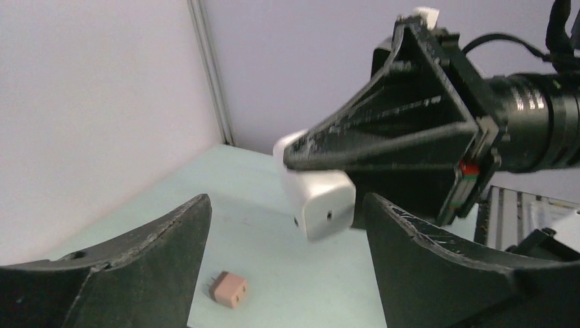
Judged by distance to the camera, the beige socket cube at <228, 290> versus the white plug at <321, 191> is farther.
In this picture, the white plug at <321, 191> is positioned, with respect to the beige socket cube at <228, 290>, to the right.
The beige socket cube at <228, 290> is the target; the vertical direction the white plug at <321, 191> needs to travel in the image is down.
